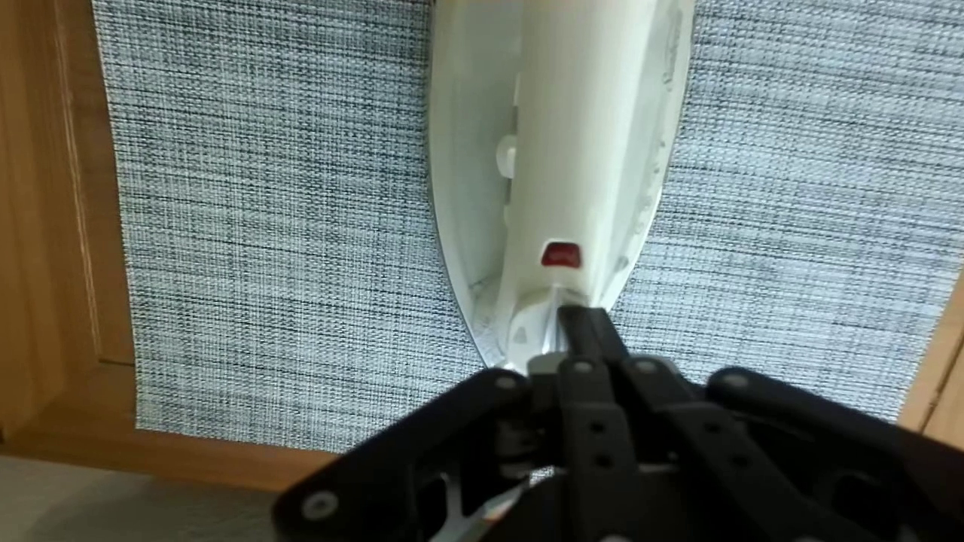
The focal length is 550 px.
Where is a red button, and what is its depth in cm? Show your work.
Position in the image: (560, 257)
Opposite edges: (544, 253), (580, 256)
Span in the image = √((580 - 544)² + (256 - 253)²) = 36 px
Physical span ≈ 1.2 cm
Distance = focal length · physical span / span in the image = 550 · 1.2 / 36 = 18.3 cm
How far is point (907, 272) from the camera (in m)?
0.289
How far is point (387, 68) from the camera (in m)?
0.266
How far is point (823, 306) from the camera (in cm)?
29.7
